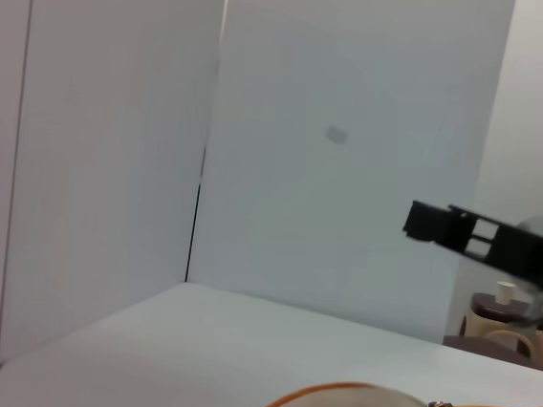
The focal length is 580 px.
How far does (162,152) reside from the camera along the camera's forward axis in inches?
31.41

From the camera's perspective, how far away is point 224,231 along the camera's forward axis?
934 millimetres

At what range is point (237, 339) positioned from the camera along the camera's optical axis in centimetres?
72.7

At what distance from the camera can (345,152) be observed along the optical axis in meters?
0.87

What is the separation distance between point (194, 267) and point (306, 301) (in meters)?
0.19

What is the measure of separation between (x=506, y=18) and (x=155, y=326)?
615mm

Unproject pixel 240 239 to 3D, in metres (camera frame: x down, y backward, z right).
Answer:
(0.057, -0.927, -0.050)

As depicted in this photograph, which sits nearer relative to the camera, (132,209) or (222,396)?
(222,396)

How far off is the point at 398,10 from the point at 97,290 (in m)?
0.56

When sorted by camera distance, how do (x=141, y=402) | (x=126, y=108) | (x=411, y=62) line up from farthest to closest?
(x=411, y=62) → (x=126, y=108) → (x=141, y=402)

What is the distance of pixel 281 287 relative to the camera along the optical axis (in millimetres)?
913

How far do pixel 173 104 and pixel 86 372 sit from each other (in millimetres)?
381

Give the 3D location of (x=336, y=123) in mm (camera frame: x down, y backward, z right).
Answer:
(-119, -869, 96)

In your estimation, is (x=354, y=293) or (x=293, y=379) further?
(x=354, y=293)

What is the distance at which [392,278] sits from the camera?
865 millimetres

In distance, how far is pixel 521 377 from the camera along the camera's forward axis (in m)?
0.74

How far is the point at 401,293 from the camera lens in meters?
0.86

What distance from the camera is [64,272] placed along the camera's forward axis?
631 millimetres

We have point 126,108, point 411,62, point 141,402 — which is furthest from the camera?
point 411,62

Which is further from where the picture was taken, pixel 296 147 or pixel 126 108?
pixel 296 147

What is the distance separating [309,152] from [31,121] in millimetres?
441

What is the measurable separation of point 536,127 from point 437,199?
1.52 metres

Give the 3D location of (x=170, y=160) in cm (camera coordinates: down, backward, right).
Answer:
(-6.0, -82.5, -14.3)
